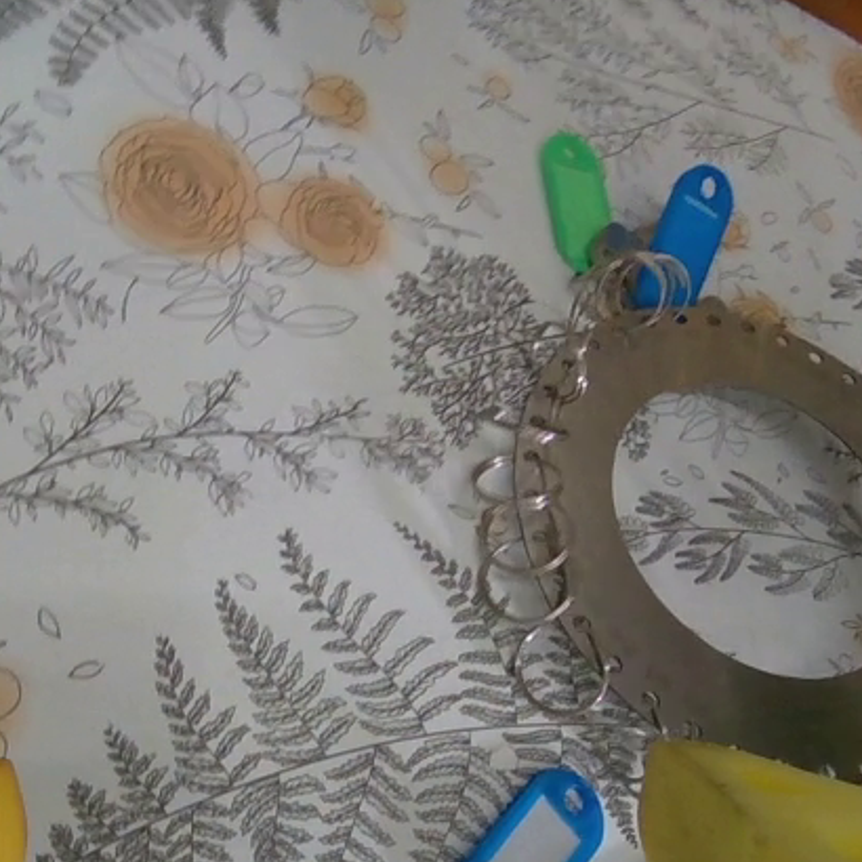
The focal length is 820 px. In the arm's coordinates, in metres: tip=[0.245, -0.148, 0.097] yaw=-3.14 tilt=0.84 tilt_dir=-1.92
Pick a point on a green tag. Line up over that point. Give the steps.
Green tag: at (572, 173)
Spot straight below the gripper: (181, 780)
Gap right in the image ~ 0.111 m
Gap up in the image ~ 0.175 m
Image right, in the arm's axes = (cos(yaw), sin(yaw)) = (cos(-3.14), sin(-3.14)) = (-1.000, -0.002)
Image up, in the arm's axes = (-sin(yaw), cos(yaw)) = (0.002, -1.000)
Move = gap right * image right + gap up * image up = 0.111 * (-1.000, -0.002) + 0.175 * (0.002, -1.000) = (-0.111, -0.175) m
Goal = tip + move = (0.245, -0.148) + (-0.111, -0.175) = (0.134, -0.323) m
Distance to move = sqrt((-0.111)**2 + (-0.175)**2) = 0.207 m
Already lined up (within 0.02 m)? 0.207 >= 0.02, so no
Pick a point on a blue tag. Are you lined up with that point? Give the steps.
Blue tag: at (545, 837)
Spot straight below the gripper: (181, 780)
Gap right in the image ~ 0.085 m
Gap up in the image ~ -0.013 m
Image right, in the arm's axes = (cos(yaw), sin(yaw)) = (cos(-3.14), sin(-3.14)) = (-1.000, -0.002)
Image up, in the arm's axes = (-sin(yaw), cos(yaw)) = (0.002, -1.000)
Move = gap right * image right + gap up * image up = 0.085 * (-1.000, -0.002) + (-0.013) * (0.002, -1.000) = (-0.085, 0.013) m
Goal = tip + move = (0.245, -0.148) + (-0.085, 0.013) = (0.160, -0.135) m
Distance to move = sqrt((-0.085)**2 + 0.013**2) = 0.086 m
Lined up (within 0.02 m)? 0.086 >= 0.02, so no
